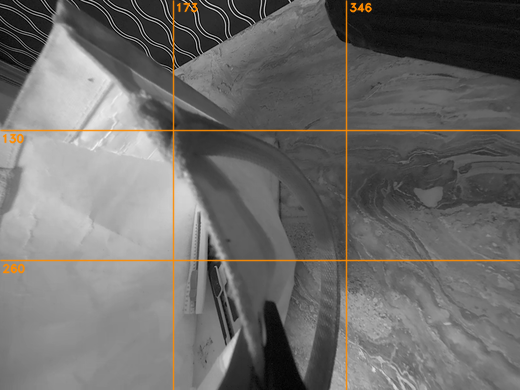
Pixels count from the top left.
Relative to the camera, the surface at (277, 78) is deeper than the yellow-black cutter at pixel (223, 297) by 4.6cm.
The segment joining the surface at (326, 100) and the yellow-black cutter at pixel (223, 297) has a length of 26.8cm.
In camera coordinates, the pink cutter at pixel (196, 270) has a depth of 31.5cm.
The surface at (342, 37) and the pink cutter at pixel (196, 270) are 33.7cm apart.
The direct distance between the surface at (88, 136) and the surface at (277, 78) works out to 25.1cm.
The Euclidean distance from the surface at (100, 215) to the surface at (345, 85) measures 32.9cm.
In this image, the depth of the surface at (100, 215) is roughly 26.3cm.
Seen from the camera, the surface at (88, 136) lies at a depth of 20.0cm.
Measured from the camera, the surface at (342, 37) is 25.2cm away.
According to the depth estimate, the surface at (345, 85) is 26.5cm from the camera.
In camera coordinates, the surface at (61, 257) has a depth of 23.8cm.
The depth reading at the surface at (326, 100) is 27.5cm.
